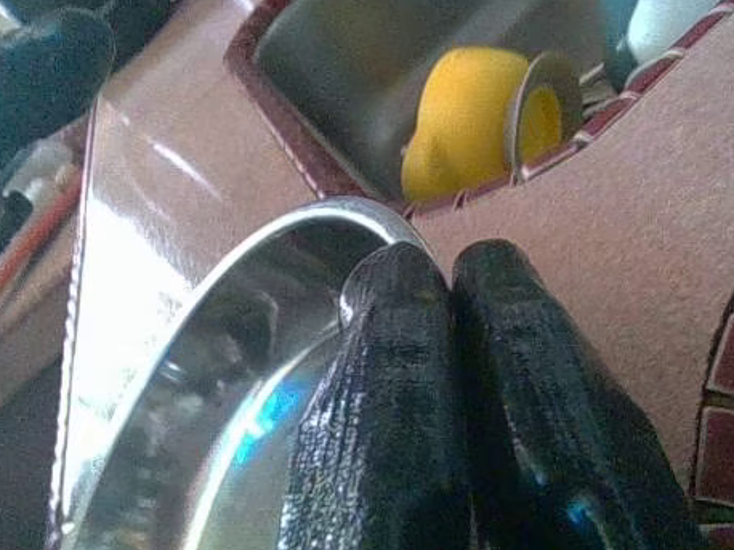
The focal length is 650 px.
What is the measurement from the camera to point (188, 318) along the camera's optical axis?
19.3cm

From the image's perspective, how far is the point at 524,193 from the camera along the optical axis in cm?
18.8

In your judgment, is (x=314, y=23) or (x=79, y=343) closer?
(x=79, y=343)

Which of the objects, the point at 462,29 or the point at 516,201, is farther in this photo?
the point at 462,29

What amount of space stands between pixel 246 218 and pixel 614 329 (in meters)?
0.181

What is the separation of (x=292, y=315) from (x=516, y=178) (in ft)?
0.261

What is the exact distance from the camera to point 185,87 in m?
0.463

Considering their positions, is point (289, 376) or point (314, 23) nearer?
point (289, 376)

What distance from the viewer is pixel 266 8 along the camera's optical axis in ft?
1.633

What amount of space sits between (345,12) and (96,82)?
1.254ft

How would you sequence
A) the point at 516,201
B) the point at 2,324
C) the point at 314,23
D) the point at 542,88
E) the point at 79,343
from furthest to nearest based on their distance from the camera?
1. the point at 2,324
2. the point at 314,23
3. the point at 542,88
4. the point at 79,343
5. the point at 516,201

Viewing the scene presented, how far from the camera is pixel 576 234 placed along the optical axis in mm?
166

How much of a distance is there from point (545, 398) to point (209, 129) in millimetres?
351

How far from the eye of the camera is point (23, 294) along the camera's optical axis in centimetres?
79.6

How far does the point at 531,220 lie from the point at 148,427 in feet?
0.420

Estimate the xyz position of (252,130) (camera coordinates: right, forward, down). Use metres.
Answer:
(-0.060, 0.339, -0.077)

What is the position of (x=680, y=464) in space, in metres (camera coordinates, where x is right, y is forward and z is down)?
(0.059, 0.121, 0.036)

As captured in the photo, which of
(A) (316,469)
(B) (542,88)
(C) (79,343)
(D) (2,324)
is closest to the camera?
(A) (316,469)

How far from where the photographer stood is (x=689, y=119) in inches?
6.50

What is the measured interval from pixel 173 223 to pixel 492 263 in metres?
0.266

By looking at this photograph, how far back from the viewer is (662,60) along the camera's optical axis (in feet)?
0.611

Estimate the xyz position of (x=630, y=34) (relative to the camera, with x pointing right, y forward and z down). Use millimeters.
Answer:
(148, 344, -135)

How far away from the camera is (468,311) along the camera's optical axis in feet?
0.266
